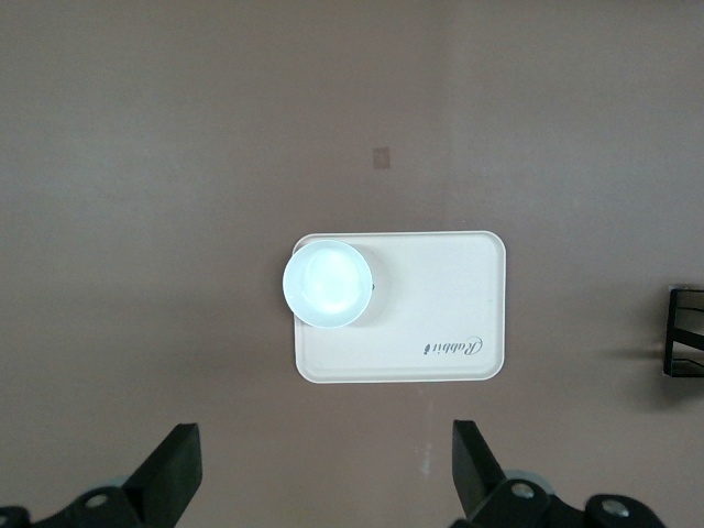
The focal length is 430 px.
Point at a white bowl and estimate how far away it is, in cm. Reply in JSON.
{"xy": [328, 285], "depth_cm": 60.1}
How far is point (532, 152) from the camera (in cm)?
60.2
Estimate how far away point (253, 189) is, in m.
0.609
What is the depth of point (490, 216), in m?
0.611
